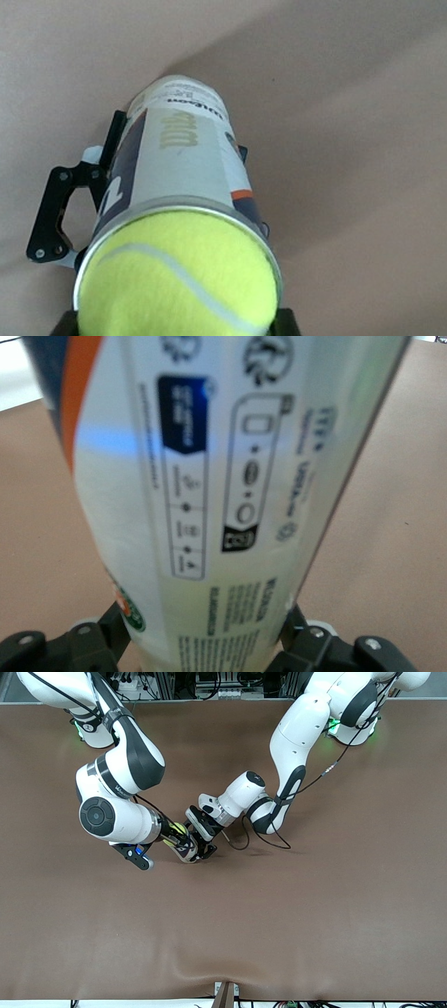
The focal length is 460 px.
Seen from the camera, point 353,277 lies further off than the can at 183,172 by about 0.273 metres.
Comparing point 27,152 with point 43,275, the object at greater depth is point 43,275.
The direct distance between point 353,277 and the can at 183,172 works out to 0.324 metres.
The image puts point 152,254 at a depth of 0.134 metres.
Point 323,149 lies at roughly 0.376 metres from the camera.
